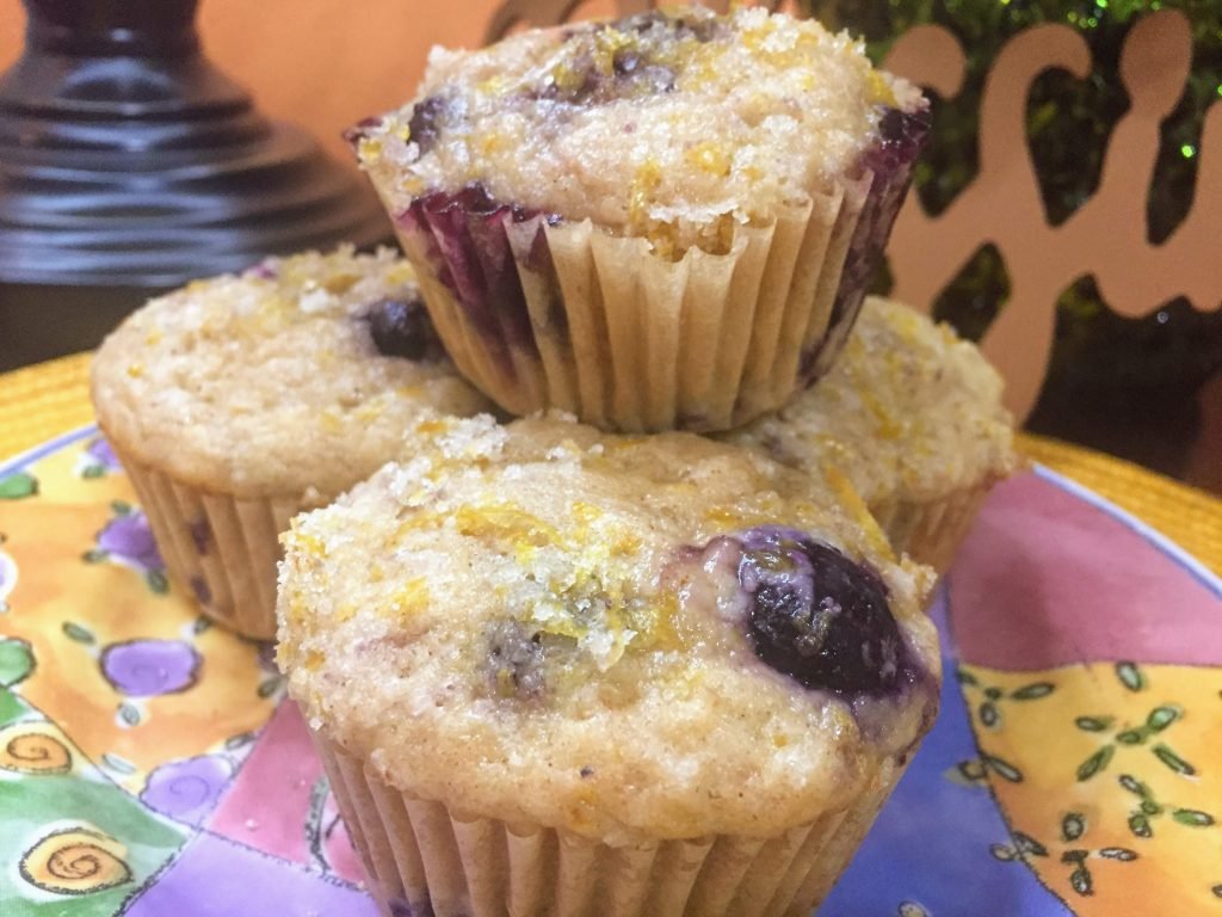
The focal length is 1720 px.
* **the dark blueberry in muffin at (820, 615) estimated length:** 0.9in
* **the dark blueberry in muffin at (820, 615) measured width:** 0.6in
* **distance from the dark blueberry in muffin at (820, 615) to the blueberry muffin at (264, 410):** 3.6in
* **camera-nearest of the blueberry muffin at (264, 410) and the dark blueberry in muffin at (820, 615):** the dark blueberry in muffin
